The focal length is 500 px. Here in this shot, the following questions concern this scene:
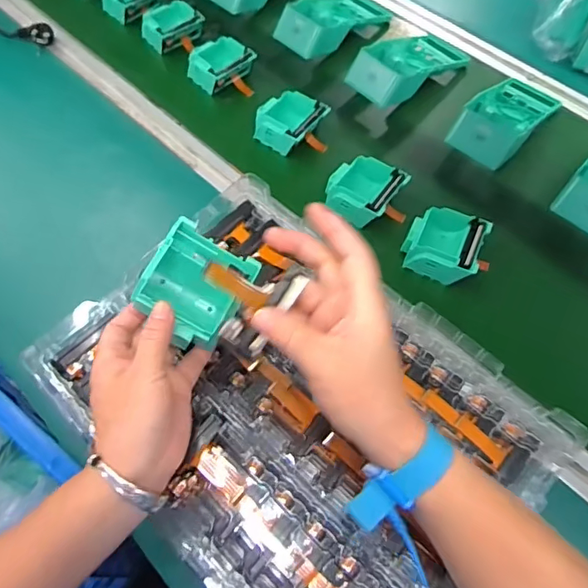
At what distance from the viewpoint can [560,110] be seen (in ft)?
2.342

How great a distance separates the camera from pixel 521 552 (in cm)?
30.5

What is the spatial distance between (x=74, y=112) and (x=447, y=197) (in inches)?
20.33

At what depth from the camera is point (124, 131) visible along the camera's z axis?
666 mm

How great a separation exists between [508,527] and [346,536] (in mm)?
119

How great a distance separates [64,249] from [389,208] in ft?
1.316

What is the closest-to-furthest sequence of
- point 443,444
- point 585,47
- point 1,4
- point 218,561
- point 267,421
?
1. point 443,444
2. point 218,561
3. point 267,421
4. point 585,47
5. point 1,4

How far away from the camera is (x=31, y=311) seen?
58.7cm

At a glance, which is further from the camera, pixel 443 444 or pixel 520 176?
pixel 520 176

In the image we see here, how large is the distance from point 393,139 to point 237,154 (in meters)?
0.226

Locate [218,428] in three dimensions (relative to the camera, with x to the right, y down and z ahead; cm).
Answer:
(-6.0, 10.8, 39.8)

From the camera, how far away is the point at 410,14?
0.839 meters

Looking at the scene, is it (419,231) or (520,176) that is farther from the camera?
(520,176)

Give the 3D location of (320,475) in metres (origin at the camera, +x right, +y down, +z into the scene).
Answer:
(0.021, 0.144, 0.395)

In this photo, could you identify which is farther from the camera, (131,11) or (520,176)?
(131,11)

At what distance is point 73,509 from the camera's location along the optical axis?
30.1 centimetres

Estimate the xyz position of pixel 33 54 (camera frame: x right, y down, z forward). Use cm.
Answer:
(-38.9, -35.8, 74.4)

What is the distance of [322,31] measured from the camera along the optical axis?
72.5 centimetres

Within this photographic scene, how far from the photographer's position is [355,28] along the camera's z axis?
0.782 m

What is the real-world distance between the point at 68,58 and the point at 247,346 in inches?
25.14

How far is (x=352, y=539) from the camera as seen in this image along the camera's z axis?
0.372 meters

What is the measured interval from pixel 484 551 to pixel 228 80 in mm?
647

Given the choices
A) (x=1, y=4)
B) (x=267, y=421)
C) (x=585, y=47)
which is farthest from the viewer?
(x=1, y=4)
